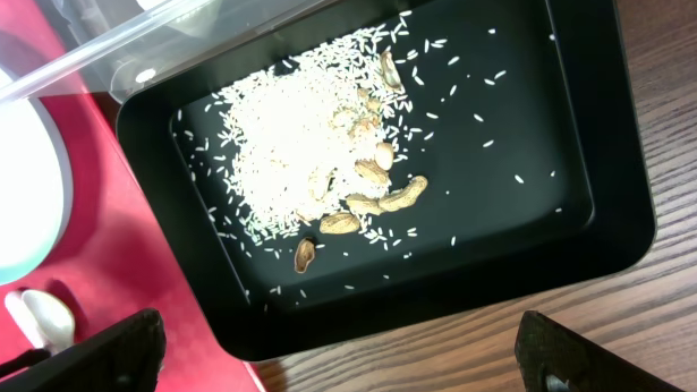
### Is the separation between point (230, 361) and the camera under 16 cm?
No

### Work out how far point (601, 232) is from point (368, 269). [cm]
~14.8 cm

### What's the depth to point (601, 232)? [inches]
~9.1 in

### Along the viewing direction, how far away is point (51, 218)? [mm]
~268 mm

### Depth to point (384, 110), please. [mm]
~229 mm

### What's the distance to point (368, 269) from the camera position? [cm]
~25.9 cm

